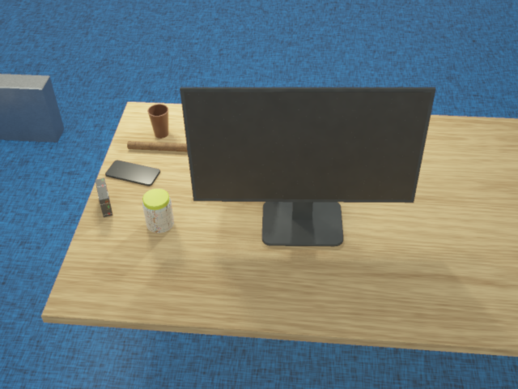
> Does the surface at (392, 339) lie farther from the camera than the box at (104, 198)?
No
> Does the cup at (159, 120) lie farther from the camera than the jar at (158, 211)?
Yes
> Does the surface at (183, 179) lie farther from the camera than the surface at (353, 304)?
Yes
